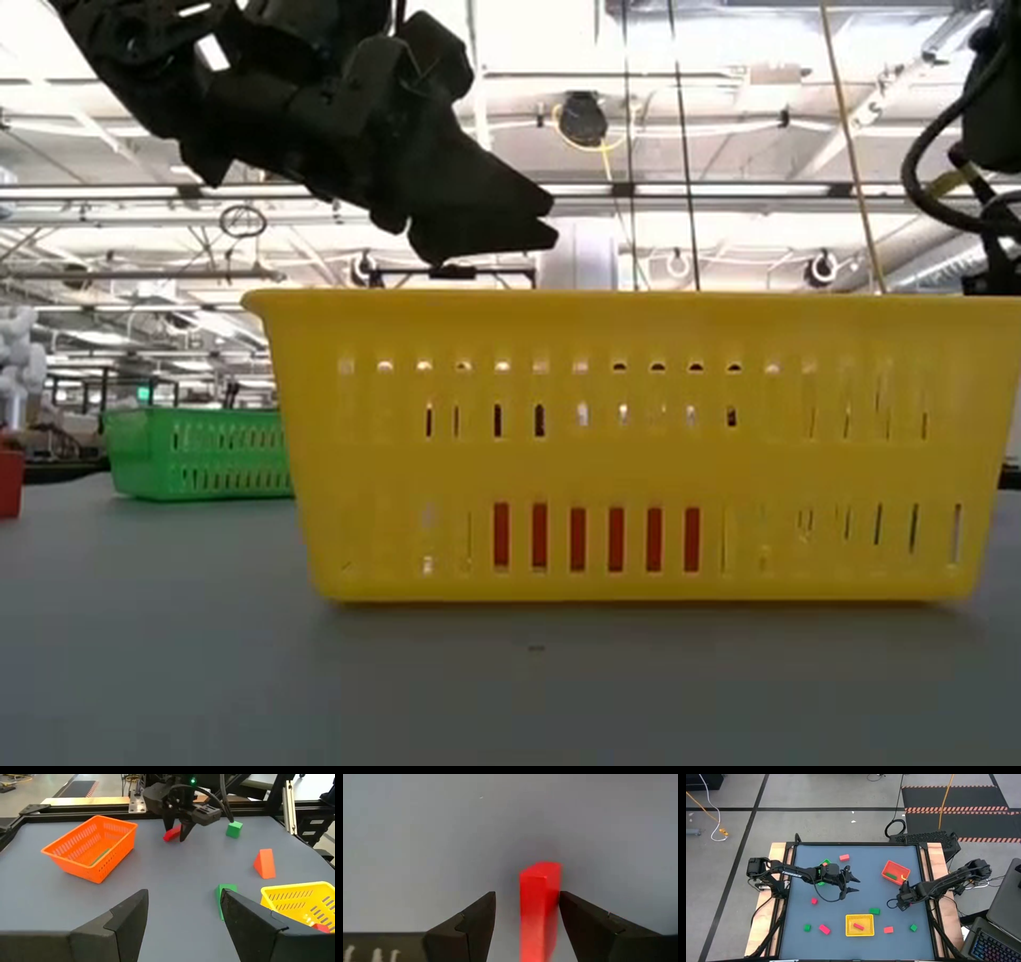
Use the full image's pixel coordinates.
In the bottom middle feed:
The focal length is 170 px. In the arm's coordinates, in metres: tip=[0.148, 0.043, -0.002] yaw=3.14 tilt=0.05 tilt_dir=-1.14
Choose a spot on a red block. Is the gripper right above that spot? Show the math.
Red block: pixel (539, 910)
Spot straight below the gripper: (527, 897)
Offset right in the picture ≈ 0.005 m
Offset up in the picture ≈ 0.002 m
Picture right, in the arm's axes = (cos(yaw), sin(yaw)) = (cos(3.14), sin(3.14)) = (-1.000, 0.002)
Picture up, in the arm's axes = (-sin(yaw), cos(yaw)) = (-0.002, -1.000)
Move = offset right × picture right + offset up × picture up = 0.005 × (-1.000, 0.002) + 0.002 × (-0.002, -1.000) = (-0.005, -0.002) m
New position = tip + move = (0.148, 0.043) + (-0.005, -0.002) = (0.143, 0.041) m
Distance to move = √((-0.005)² + (-0.002)²) = 0.005 m
Lined up (within 0.02 m)? 0.005 < 0.02, so yes
